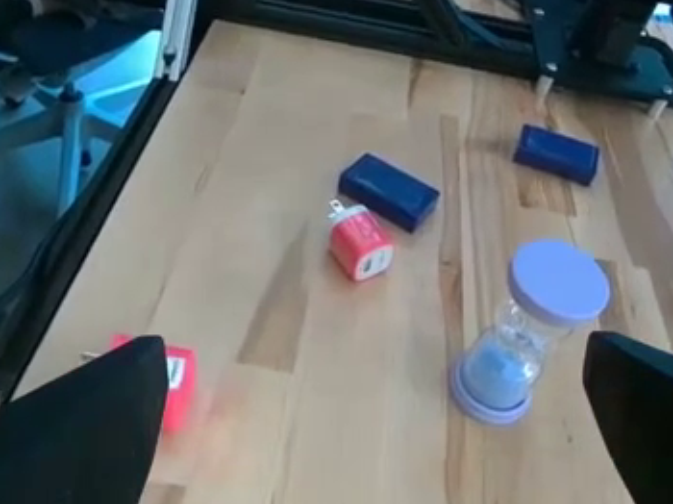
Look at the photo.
Which of the red block at 183,362 or the purple sand timer survives longer if the picture is cropped downward from its top? the red block
Which direction, left or right, would the purple sand timer need to go to end up on the other side of the red block at 183,362 as seen by the camera? left
Sweeping across the image from its left edge, which of the purple sand timer or the red block at 183,362 would the gripper draw level with first? the red block
